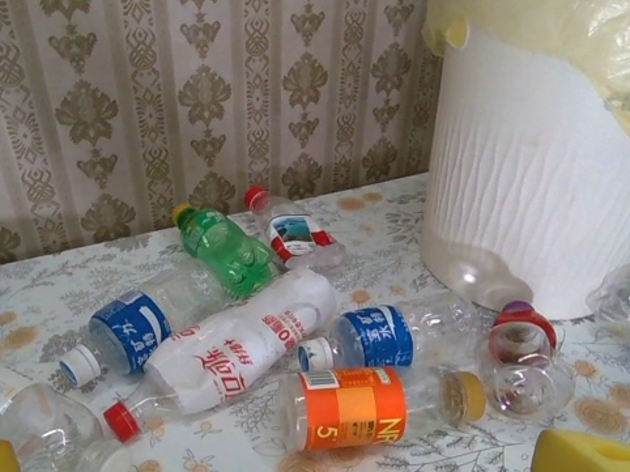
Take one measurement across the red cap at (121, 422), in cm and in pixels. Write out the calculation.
Actual size ≈ 2.8 cm
Opposite edges: (111, 406), (131, 437)
Size in pixels = √((131 - 111)² + (437 - 406)²) = 37 px
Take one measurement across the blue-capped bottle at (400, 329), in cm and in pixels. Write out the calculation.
Actual size ≈ 14.3 cm
Opposite edges: (328, 333), (480, 326)
Size in pixels = √((480 - 328)² + (333 - 326)²) = 152 px
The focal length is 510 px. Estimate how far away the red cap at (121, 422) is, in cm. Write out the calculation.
Depth = focal length × actual size / size in pixels = 510 × 2.8 / 37 = 38.6 cm
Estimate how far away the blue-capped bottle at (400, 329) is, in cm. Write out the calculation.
Depth = focal length × actual size / size in pixels = 510 × 14.3 / 152 = 48.0 cm
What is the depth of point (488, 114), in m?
0.442
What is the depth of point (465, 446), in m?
0.402
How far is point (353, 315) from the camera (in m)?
0.436
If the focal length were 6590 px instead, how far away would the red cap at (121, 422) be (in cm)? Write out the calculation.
Depth = focal length × actual size / size in pixels = 6590 × 2.8 / 37 = 498.7 cm
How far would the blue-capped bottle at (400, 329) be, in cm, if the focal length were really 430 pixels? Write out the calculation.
Depth = focal length × actual size / size in pixels = 430 × 14.3 / 152 = 40.5 cm
